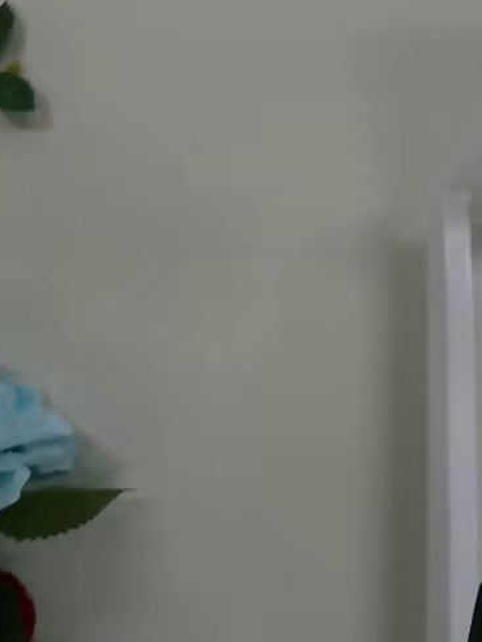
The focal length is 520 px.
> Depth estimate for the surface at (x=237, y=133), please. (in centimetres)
Depth: 30.8 cm.
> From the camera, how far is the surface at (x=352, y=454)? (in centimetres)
26.7 cm, roughly.
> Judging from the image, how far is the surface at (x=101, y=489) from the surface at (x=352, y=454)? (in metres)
Roughly 0.135 m.
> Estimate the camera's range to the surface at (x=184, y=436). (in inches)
The surface at (x=184, y=436) sits about 11.0 in away.
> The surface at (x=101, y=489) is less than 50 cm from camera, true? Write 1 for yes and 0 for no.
1
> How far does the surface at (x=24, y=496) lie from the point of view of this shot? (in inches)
Estimated at 10.1 in.
